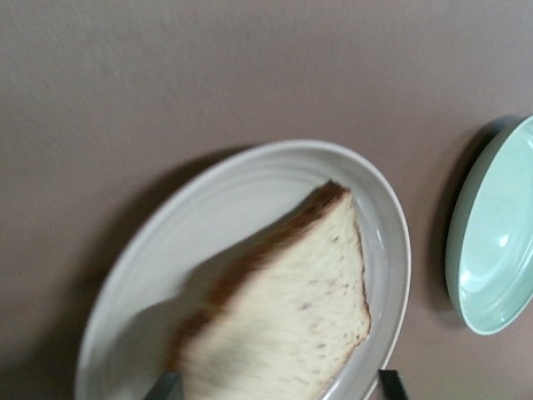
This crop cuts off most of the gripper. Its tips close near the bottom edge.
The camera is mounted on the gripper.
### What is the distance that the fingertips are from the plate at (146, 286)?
Approximately 2.8 in.

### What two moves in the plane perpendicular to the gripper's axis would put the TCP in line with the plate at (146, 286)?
Left 2.3 in and up 1.3 in.

